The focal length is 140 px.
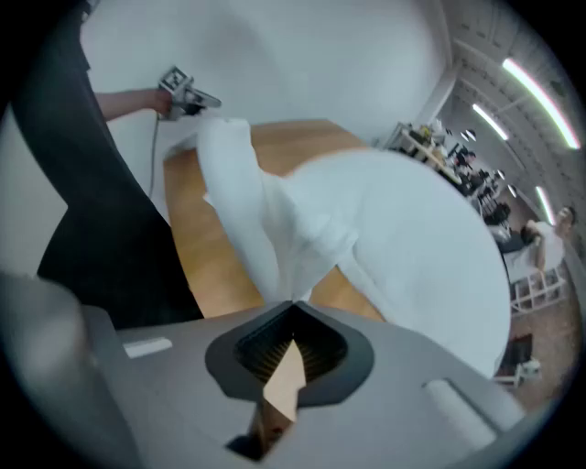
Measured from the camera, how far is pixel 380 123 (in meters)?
1.523

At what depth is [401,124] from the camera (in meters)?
1.761

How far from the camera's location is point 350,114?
110.3 centimetres

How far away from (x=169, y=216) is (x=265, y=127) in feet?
1.567

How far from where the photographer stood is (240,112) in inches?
24.25

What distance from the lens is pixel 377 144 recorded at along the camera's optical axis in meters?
2.032

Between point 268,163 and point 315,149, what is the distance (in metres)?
0.186

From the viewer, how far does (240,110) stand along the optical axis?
607 millimetres

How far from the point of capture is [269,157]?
0.364m

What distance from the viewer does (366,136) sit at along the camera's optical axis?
1.617 meters

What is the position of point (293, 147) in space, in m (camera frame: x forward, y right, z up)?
(0.411, -0.002, 0.287)

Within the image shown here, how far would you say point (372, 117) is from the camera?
4.327 feet

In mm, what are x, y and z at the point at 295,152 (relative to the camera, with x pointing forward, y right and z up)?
(394, 3, 255)

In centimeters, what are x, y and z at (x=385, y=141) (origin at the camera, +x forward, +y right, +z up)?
(212.6, 181.2, 183.1)

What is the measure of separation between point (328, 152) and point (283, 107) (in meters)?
0.684
